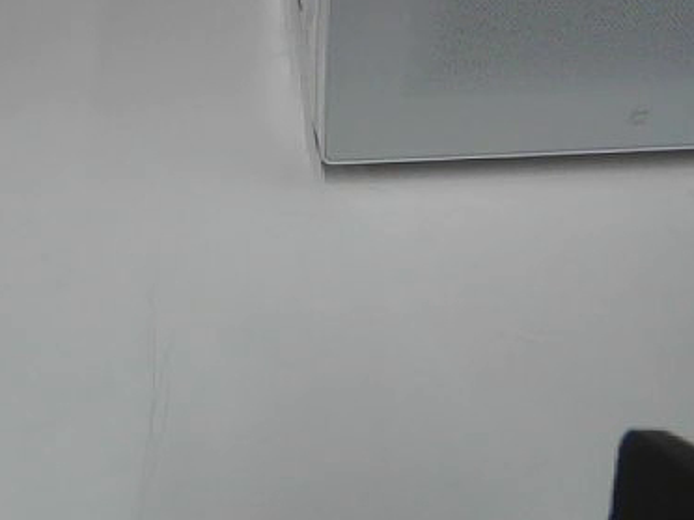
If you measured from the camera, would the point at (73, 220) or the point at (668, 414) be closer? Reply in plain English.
Of the point at (73, 220) and the point at (668, 414), the lower depth value goes to the point at (668, 414).
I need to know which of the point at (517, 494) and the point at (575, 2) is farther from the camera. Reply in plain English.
For the point at (517, 494) versus the point at (575, 2), the deeper object is the point at (575, 2).
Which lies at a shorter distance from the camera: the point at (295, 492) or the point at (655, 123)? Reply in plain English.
Comparing the point at (295, 492) with the point at (655, 123), the nearer to the camera is the point at (295, 492).
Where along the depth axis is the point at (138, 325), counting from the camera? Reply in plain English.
The range from the camera to the point at (138, 325) is 463 millimeters.
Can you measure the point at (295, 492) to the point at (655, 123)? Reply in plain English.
The point at (295, 492) and the point at (655, 123) are 297 millimeters apart.
